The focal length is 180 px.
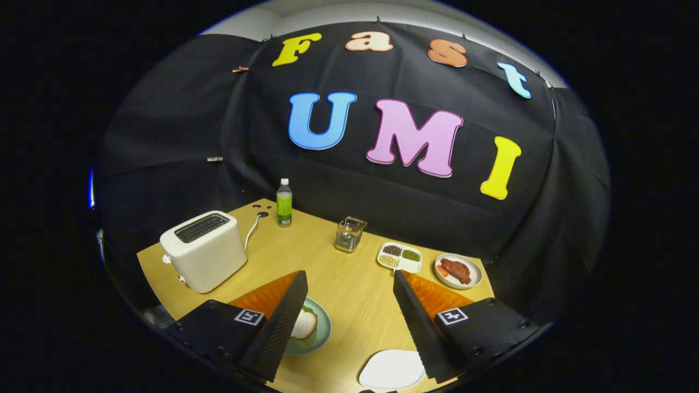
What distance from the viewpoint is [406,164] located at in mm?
654

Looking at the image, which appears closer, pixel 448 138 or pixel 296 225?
pixel 448 138

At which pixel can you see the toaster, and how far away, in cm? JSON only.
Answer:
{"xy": [205, 250], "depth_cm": 27.2}

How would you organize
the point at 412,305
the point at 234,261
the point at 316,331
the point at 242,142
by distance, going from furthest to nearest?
1. the point at 242,142
2. the point at 234,261
3. the point at 316,331
4. the point at 412,305

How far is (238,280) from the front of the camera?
1.185 feet

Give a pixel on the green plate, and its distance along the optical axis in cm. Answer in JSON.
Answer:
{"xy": [322, 330], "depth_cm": 27.3}

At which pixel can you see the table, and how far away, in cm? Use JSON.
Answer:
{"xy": [349, 284], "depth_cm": 44.2}

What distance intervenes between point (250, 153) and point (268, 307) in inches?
40.79

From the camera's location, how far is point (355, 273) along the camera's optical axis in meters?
0.489

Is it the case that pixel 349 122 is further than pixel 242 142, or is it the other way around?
pixel 242 142

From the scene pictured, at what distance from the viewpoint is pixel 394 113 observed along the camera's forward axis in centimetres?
59.6

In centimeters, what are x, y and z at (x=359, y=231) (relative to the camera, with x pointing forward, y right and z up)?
(59.4, 1.6, -10.8)

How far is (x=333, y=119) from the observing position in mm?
672

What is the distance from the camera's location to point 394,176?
2.239ft

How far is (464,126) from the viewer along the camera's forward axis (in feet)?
1.744

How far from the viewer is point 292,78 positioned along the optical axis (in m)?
0.650

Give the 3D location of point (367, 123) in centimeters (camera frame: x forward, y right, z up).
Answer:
(64.1, 5.2, 36.5)

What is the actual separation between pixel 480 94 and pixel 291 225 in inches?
40.06

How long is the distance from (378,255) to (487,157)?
23.81 inches

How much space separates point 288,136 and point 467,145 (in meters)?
0.786
